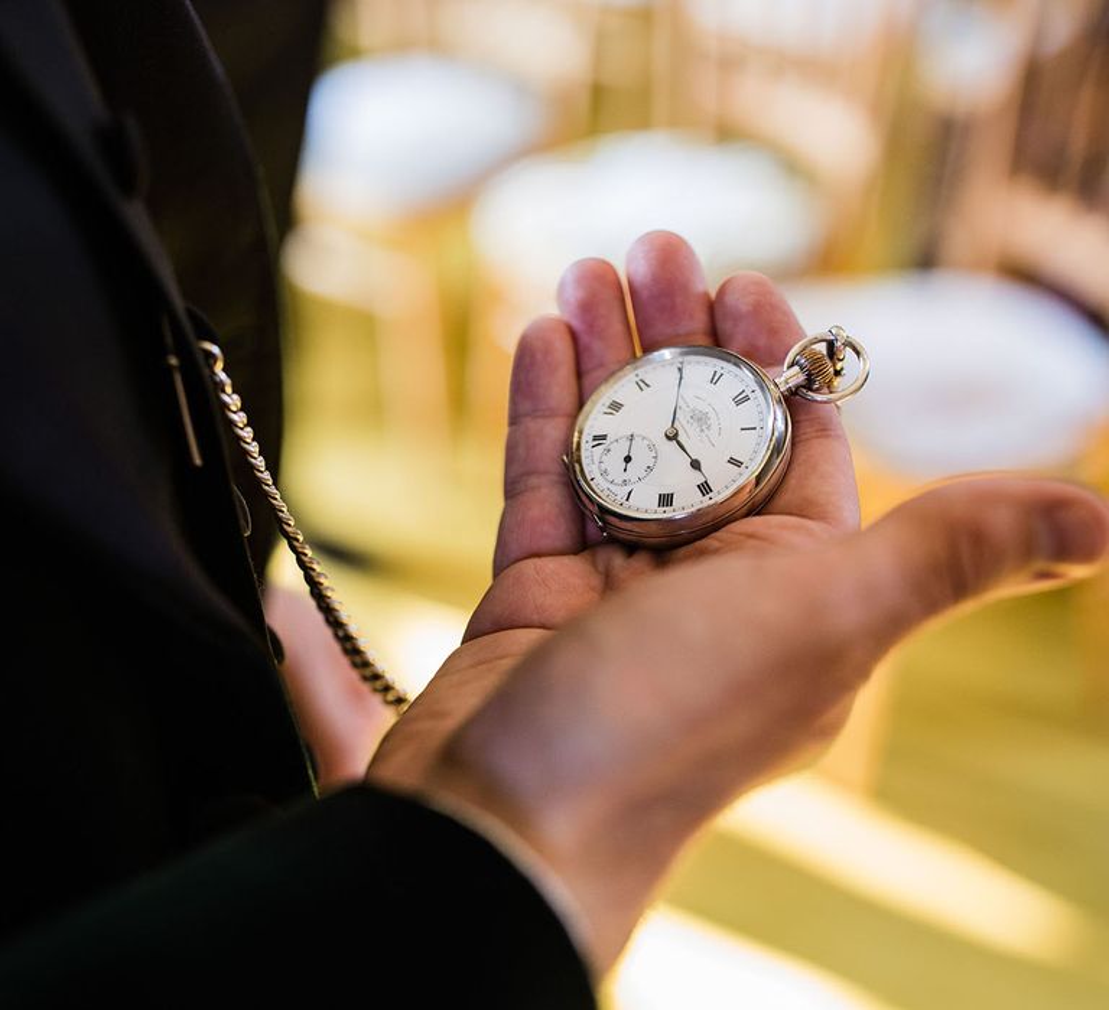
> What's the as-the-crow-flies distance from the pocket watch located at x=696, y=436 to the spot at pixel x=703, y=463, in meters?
I'd say 0.008 meters.
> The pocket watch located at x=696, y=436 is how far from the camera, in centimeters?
The pocket watch located at x=696, y=436 sits about 36.7 centimeters away.
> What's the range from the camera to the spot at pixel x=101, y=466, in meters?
It's about 0.248 meters away.
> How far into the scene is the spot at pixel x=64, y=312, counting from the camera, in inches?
Roughly 9.7 inches.
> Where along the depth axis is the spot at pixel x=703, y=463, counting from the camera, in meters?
Around 0.362 meters.
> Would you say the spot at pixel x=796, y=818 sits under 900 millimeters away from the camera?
yes
